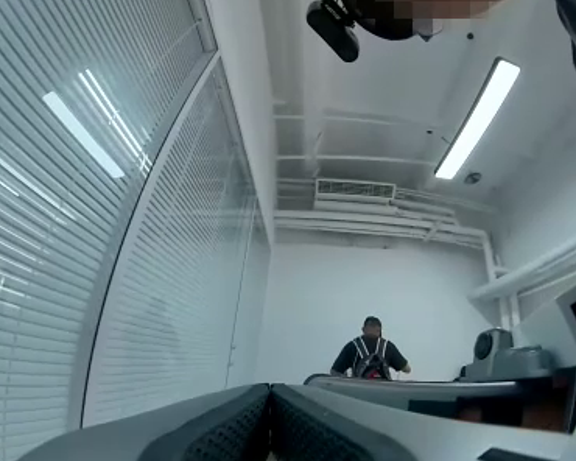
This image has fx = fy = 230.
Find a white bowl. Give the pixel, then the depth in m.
There isn't a white bowl in this view.
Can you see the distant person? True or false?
True.
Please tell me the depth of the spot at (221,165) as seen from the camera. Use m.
1.06 m.
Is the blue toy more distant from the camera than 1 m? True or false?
There isn't a blue toy in this view.
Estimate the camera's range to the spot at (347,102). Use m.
2.07 m.
